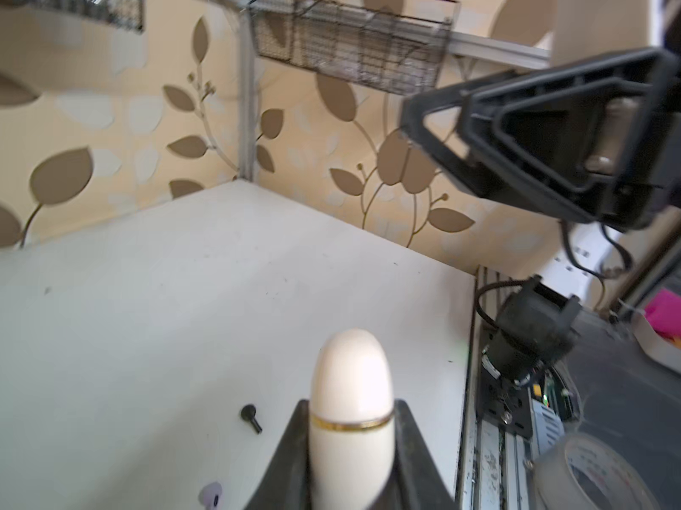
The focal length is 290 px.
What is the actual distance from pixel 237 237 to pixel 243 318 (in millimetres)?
225

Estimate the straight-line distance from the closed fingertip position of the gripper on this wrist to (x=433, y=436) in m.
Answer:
0.314

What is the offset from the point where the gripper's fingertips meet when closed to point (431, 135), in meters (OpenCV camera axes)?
(0.044, -0.109, 0.053)

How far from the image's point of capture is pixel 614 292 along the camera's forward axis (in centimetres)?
59.6

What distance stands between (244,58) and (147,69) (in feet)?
0.837

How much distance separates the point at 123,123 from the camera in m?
0.574

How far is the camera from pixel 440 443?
337 millimetres

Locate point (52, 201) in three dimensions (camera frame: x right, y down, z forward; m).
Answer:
(-0.501, -0.088, 0.521)

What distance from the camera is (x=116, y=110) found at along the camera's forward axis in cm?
55.8

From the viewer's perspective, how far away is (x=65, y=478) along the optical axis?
263 mm

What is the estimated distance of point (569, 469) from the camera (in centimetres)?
28.2

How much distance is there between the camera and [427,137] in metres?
0.146

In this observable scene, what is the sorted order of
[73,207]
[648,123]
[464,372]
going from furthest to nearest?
[73,207]
[464,372]
[648,123]

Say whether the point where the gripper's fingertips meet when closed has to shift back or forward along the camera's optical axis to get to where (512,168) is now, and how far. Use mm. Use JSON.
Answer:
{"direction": "forward", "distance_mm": 21}

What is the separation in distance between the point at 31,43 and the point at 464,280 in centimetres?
83.2

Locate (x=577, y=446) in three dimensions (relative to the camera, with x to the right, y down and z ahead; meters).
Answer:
(0.277, 0.208, 0.319)

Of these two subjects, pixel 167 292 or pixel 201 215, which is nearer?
pixel 167 292

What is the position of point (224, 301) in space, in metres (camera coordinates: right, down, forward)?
(-0.182, 0.069, 0.463)

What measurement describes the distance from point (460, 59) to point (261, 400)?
666 millimetres

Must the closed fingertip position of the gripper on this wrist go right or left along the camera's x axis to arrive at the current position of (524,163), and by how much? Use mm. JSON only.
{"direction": "right", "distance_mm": 75}

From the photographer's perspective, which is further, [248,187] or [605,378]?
[248,187]

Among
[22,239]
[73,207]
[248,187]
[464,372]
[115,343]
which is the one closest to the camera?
[115,343]

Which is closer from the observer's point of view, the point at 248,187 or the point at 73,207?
the point at 73,207

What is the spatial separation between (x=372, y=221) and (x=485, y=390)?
498 millimetres

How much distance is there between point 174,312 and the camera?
428mm

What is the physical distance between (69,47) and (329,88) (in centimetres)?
47.6

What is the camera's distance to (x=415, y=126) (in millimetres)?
142
